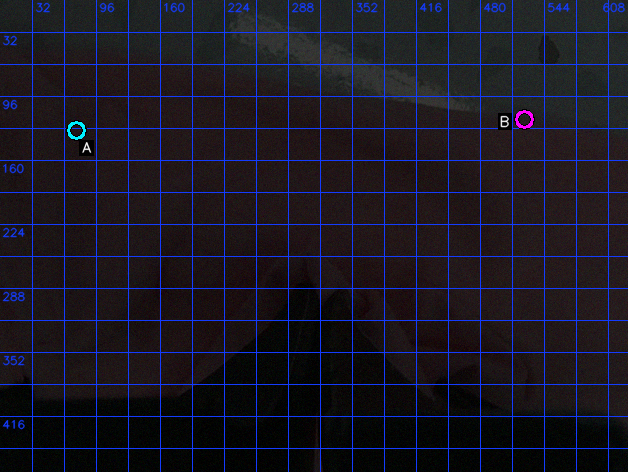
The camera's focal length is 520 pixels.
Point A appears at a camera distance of 0.139 meters.
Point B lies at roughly 0.180 meters from the camera.
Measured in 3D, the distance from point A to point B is 0.146 meters.
